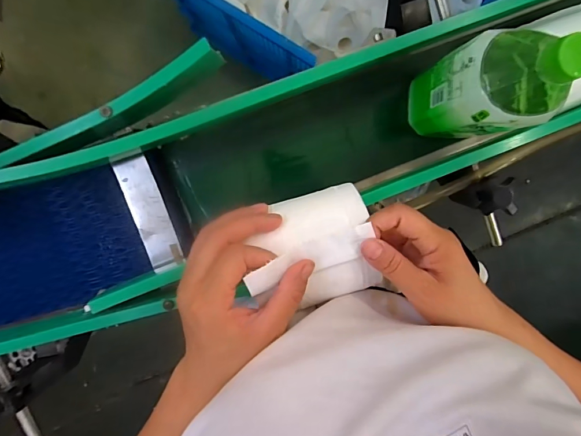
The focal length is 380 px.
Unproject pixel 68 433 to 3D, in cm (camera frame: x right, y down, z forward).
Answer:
(-80.3, 78.6, 146.9)

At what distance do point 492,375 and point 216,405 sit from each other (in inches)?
6.85

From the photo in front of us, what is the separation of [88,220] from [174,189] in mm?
108

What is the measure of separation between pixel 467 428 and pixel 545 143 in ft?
1.070

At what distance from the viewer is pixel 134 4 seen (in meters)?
1.298

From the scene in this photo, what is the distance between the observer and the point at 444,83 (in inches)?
13.46

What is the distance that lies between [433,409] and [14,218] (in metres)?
0.501

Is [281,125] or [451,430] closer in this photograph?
[451,430]

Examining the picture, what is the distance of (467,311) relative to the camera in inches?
10.58

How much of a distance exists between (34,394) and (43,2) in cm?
133.4

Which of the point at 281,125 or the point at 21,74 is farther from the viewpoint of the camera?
the point at 21,74

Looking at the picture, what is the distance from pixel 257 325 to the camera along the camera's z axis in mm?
271

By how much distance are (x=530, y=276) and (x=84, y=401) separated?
1.734 metres

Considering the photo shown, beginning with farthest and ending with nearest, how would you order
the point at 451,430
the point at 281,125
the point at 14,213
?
the point at 281,125 > the point at 14,213 > the point at 451,430

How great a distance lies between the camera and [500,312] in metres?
0.279

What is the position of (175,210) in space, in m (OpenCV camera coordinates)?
(-0.138, -0.009, 0.477)

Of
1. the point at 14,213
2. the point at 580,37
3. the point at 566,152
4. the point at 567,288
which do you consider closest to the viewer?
the point at 580,37

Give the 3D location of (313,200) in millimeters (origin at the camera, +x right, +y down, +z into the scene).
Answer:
(20, -14, 319)

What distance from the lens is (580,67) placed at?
0.237 metres

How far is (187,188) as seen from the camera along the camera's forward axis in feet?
1.552

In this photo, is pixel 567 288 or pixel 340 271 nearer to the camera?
pixel 340 271

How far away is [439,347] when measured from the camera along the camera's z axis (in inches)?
9.52

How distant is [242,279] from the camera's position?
271mm
